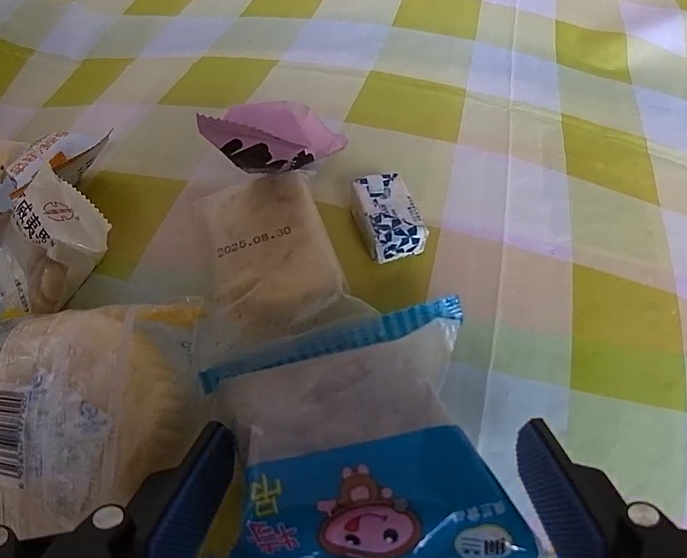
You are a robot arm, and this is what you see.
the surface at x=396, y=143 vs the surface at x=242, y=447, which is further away The surface at x=396, y=143
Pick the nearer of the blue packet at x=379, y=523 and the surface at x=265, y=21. The blue packet at x=379, y=523
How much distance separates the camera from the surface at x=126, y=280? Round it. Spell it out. Sixteen centimetres
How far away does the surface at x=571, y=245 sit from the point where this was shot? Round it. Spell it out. Seventeen centimetres
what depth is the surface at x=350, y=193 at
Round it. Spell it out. Eighteen centimetres
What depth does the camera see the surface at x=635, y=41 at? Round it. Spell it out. Twenty-four centimetres
